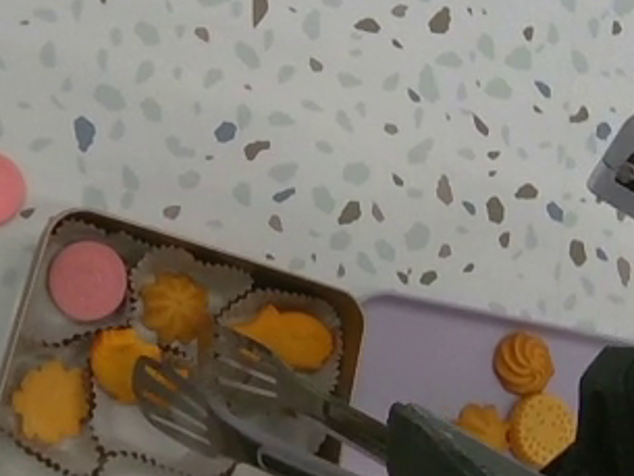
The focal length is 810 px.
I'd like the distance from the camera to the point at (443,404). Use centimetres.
Close to 52.9 centimetres.
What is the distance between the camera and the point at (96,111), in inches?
It's about 18.8 inches away.
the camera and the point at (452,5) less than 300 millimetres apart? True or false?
False.
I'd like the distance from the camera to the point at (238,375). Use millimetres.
Its depth is about 454 millimetres.
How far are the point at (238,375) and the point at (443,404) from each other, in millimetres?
The distance is about 148 millimetres.
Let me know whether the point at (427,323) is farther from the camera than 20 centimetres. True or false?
True.
